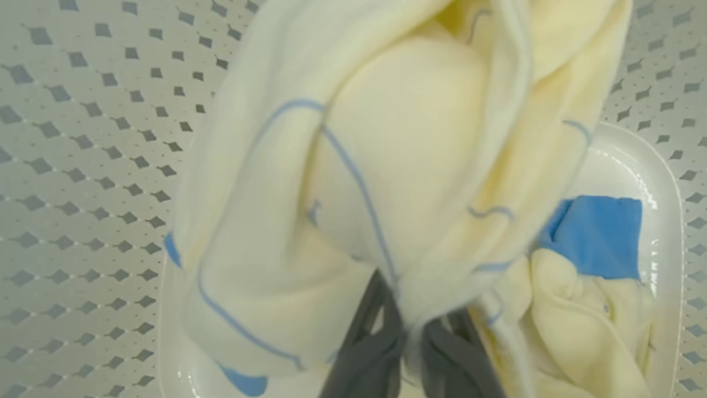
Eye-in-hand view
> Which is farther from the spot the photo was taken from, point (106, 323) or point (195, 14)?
point (106, 323)
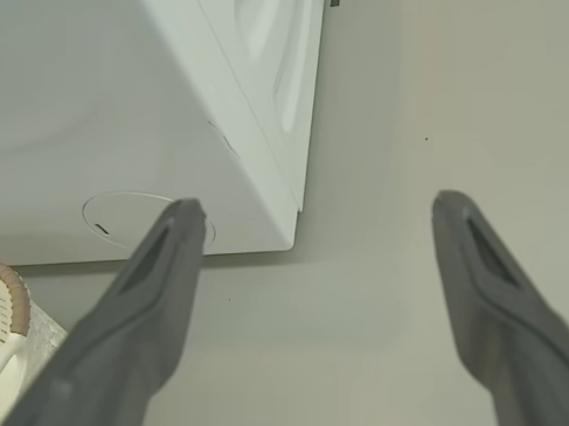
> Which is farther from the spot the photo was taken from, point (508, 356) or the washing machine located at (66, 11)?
the washing machine located at (66, 11)
